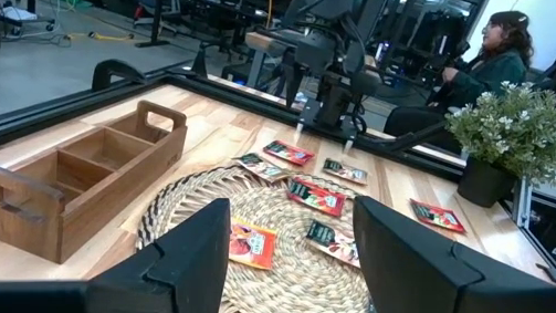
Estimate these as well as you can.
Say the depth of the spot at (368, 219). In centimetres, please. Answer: Around 9.5 cm.
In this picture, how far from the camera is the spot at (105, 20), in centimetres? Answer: Looks like 404.1 cm.
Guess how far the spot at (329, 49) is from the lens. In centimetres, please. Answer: Maybe 51.6 cm.
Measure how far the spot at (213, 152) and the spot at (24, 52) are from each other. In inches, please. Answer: About 120.2 in.
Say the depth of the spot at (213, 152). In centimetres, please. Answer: Estimated at 53.3 cm.
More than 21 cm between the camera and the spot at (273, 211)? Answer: yes
